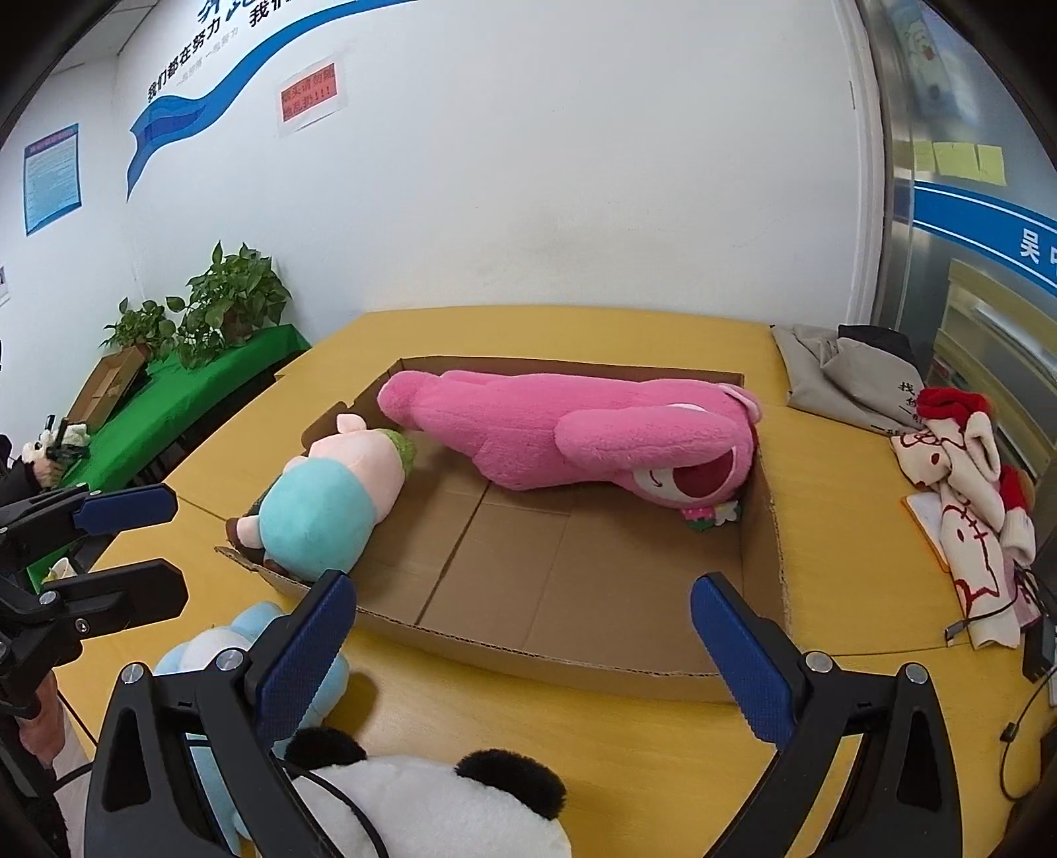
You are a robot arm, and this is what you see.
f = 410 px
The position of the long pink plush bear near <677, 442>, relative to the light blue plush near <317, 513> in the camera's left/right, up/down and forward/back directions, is 27.3 centimeters right, 5.5 centimeters up and 0.0 centimeters forward.
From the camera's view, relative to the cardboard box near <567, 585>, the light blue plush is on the left.
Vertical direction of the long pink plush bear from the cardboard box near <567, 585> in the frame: up
